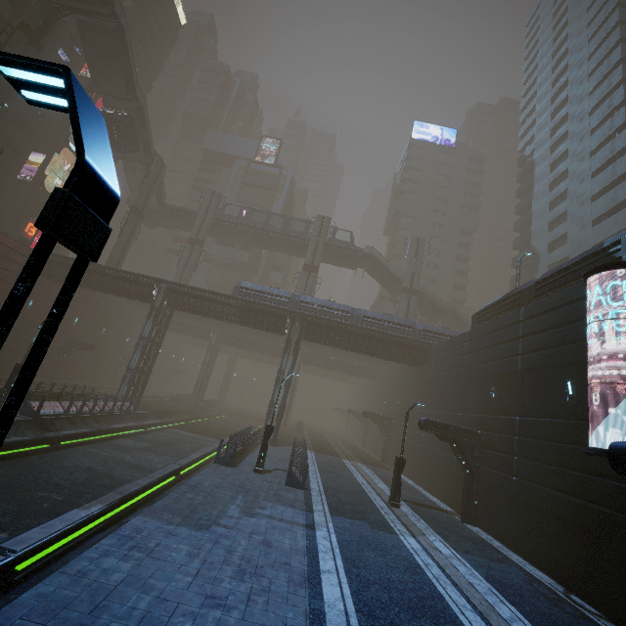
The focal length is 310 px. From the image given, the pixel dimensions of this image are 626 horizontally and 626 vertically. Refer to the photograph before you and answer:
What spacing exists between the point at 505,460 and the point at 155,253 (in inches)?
2893

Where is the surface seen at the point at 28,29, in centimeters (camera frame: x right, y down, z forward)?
(-2658, -2649, 2928)

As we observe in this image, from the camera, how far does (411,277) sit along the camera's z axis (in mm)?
43219

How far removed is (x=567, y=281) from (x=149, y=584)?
19216 millimetres

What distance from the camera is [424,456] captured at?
83.1ft

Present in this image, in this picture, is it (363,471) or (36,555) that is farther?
(363,471)

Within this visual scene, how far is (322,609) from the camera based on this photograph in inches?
268

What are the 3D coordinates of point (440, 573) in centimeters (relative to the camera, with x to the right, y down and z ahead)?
(412, 841, 1009)

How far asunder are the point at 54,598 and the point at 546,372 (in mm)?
18270

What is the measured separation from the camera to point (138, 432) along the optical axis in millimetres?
24453

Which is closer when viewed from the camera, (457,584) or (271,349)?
(457,584)

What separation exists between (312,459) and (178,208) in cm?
4004

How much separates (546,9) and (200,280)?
75.0m

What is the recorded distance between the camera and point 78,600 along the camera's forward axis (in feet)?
17.9

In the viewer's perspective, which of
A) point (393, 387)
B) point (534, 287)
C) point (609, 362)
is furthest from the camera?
point (393, 387)

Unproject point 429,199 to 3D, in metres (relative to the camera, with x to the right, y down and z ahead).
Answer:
(24.04, -23.44, 64.38)

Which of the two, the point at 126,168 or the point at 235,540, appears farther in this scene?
the point at 126,168

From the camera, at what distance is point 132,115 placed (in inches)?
1473

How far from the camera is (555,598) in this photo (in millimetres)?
10320

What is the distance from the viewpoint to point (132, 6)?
48281 mm

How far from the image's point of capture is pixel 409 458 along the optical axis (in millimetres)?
29047

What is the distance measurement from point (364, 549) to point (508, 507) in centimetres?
923

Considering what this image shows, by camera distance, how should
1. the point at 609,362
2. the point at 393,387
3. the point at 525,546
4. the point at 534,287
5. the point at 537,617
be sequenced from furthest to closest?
the point at 393,387 > the point at 534,287 > the point at 525,546 > the point at 609,362 > the point at 537,617
